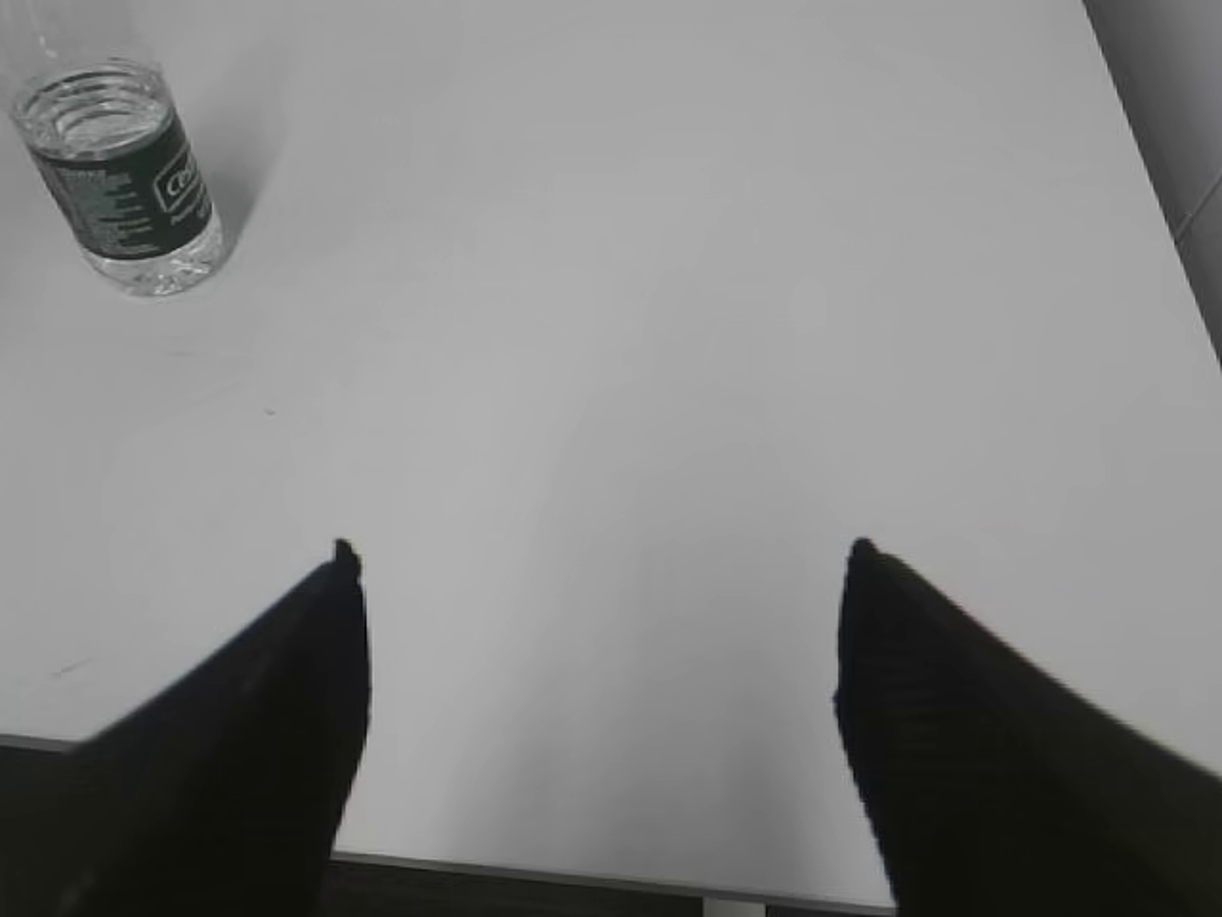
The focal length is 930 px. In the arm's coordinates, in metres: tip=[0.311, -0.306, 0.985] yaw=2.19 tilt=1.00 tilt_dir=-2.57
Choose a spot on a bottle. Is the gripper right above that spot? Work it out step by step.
Bottle: at (83, 86)
Where the gripper would land: (548, 866)
Gap right in the image ≈ -0.179 m
Gap up in the image ≈ 0.253 m
Image right, in the arm's axes = (cos(yaw), sin(yaw)) = (cos(2.19), sin(2.19)) = (-0.580, 0.814)
Image up, in the arm's axes = (-sin(yaw), cos(yaw)) = (-0.814, -0.580)
Move = gap right × image right + gap up × image up = -0.179 × (-0.580, 0.814) + 0.253 × (-0.814, -0.580) = (-0.102, -0.292) m
New position = tip + move = (0.311, -0.306) + (-0.102, -0.292) = (0.209, -0.598) m
Distance to move = √((-0.102)² + (-0.292)²) = 0.309 m
Lined up (within 0.02 m)? 0.309 ≥ 0.02, so no
